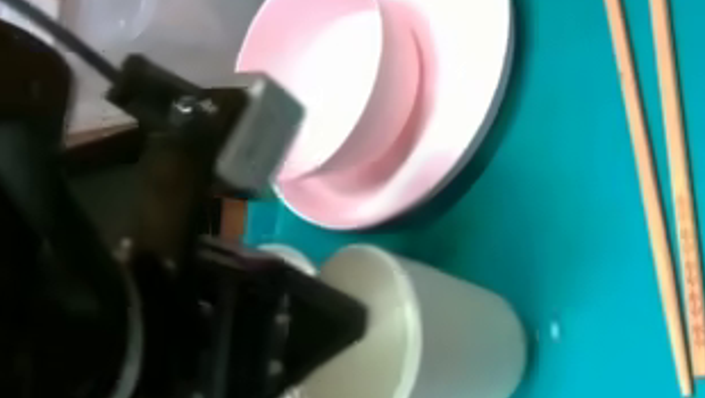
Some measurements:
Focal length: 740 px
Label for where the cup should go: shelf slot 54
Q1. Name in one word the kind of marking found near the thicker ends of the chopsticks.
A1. Characters

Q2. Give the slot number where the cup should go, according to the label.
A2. Slot 54

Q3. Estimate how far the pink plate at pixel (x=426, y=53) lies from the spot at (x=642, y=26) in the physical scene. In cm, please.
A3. 11.2 cm

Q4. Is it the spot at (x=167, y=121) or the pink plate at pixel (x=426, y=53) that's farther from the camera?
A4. the pink plate at pixel (x=426, y=53)

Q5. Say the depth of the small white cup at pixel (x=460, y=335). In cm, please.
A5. 29.5 cm

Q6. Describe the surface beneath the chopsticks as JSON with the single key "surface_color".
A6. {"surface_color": "teal"}

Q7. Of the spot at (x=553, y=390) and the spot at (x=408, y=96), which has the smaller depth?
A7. the spot at (x=553, y=390)

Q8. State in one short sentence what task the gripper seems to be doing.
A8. The gripper seems to be handling a white cup while arranging or clearing tableware.

